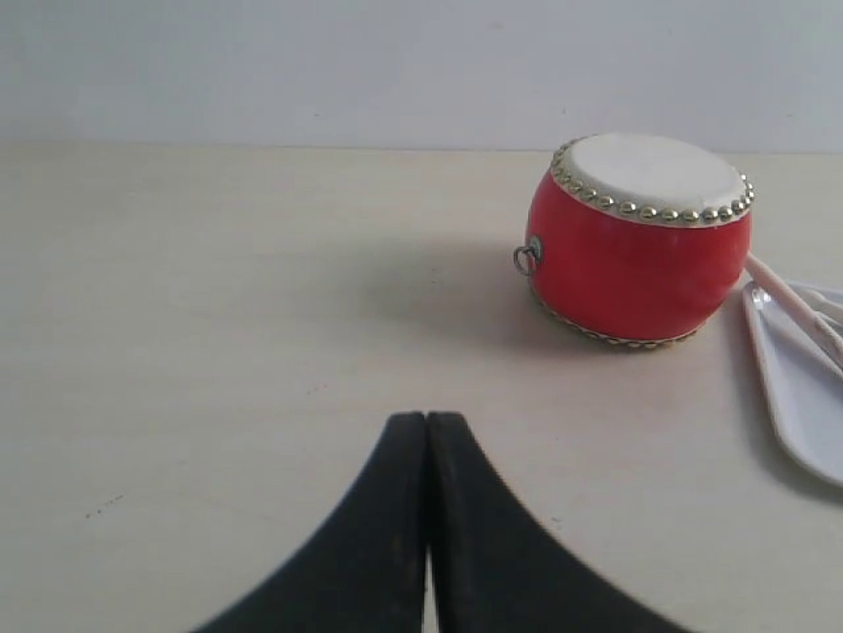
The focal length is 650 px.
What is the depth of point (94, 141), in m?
0.649
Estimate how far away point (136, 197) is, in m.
0.560
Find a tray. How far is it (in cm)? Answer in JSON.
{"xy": [804, 396], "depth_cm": 39.5}
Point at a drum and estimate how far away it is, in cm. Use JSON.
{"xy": [638, 244], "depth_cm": 37.5}
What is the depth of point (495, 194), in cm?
60.3
